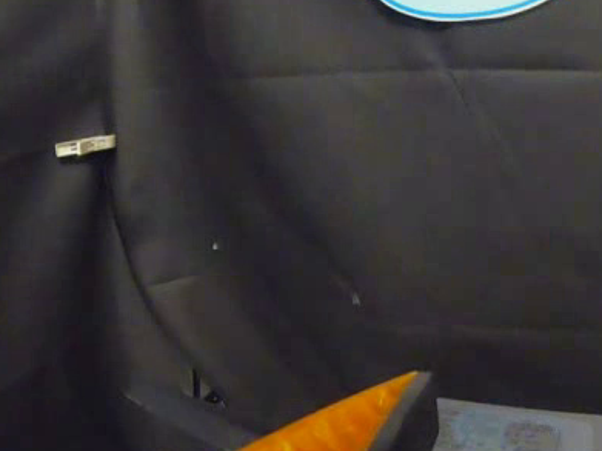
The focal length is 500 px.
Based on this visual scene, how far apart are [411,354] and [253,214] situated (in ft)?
1.042

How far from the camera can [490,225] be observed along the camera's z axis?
1.810ft

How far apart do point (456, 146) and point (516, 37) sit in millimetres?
157

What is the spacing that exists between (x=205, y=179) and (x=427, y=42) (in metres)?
0.410

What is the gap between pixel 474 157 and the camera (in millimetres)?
536

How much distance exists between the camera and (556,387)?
0.588 m

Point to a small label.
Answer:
[507, 436]

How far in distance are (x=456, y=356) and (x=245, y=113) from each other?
18.51 inches

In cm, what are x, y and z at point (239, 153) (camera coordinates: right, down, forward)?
(-9.3, -11.1, 71.8)

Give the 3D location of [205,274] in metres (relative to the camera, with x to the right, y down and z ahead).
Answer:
(-0.168, 0.092, 0.847)

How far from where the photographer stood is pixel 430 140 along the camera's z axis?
557 millimetres

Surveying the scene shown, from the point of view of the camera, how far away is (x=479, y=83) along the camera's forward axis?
507mm

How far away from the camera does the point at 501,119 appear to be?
1.661ft

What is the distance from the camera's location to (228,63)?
0.676 m

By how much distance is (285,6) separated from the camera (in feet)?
1.987

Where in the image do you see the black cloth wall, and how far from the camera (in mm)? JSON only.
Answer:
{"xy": [550, 197], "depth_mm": 504}

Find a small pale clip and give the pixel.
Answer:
(85, 145)

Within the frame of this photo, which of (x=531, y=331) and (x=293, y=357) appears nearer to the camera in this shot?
(x=531, y=331)
